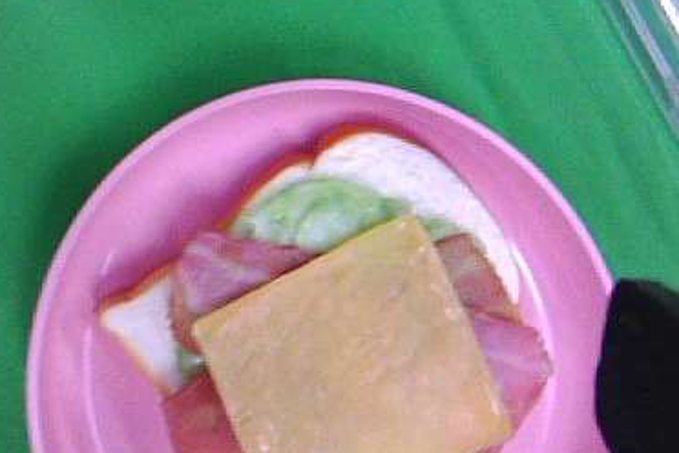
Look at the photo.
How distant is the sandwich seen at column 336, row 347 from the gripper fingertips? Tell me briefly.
The sandwich seen at column 336, row 347 is located 19.0 centimeters from the end effector's fingertips.
